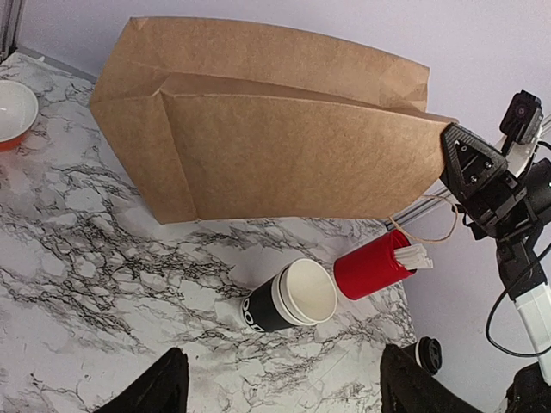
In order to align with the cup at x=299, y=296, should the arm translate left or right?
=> Right.
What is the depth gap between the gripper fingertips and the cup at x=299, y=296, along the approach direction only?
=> 216 millimetres.
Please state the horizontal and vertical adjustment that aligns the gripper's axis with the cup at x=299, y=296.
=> Right: 21 millimetres; down: 157 millimetres.
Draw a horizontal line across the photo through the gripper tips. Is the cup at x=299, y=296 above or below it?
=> Above.
